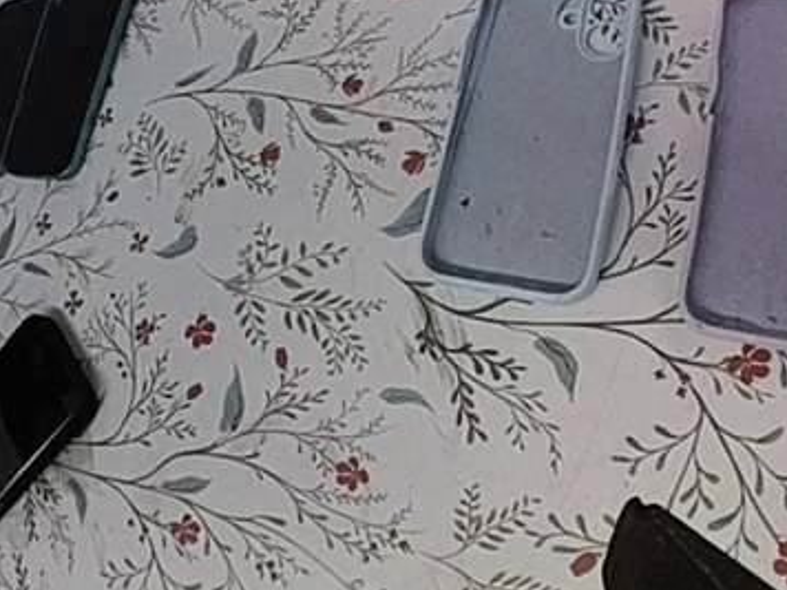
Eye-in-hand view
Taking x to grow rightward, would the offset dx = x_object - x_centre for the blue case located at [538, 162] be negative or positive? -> positive
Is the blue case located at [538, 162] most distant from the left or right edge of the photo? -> left
